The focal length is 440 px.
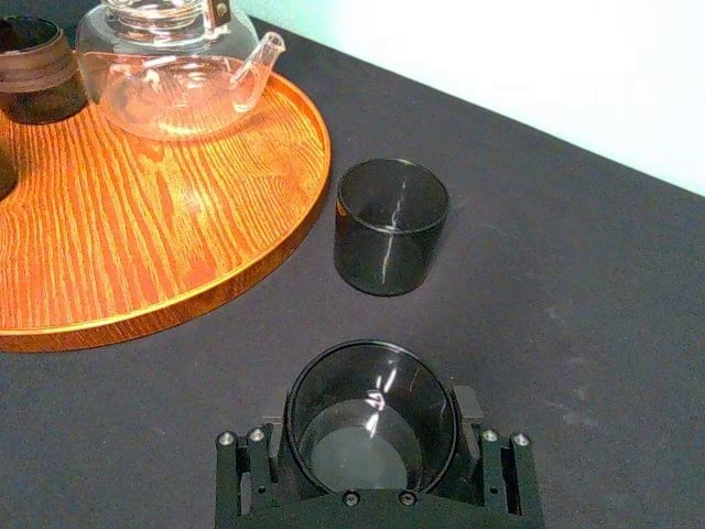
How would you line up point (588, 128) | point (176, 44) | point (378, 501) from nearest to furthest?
point (378, 501) < point (176, 44) < point (588, 128)

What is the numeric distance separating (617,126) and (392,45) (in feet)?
0.773

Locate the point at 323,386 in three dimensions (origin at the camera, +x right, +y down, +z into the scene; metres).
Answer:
(-0.014, 0.050, 0.189)

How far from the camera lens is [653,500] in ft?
0.674

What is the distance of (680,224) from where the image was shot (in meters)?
0.339

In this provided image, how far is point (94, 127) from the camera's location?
1.188 feet

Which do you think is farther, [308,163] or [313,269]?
[308,163]

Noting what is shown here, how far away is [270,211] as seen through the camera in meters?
0.311

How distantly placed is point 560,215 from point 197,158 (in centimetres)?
28.9

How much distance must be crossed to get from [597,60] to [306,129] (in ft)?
0.823

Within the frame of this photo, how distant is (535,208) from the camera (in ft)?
1.108

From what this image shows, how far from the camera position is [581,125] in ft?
1.307

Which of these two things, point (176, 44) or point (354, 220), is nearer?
point (354, 220)

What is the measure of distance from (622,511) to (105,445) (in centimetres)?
24.6

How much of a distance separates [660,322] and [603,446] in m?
0.104

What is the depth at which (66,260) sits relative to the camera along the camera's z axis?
26.9 centimetres

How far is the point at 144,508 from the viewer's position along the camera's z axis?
0.189 meters

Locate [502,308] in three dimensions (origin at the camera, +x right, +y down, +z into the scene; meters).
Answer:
(0.093, 0.023, 0.274)

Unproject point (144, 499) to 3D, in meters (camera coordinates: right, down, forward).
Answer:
(-0.093, 0.102, 0.191)

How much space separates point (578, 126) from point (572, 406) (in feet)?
0.923

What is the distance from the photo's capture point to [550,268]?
29.9 centimetres

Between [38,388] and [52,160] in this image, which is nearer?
[38,388]

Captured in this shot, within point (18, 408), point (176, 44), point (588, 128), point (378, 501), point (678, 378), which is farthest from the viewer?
point (588, 128)
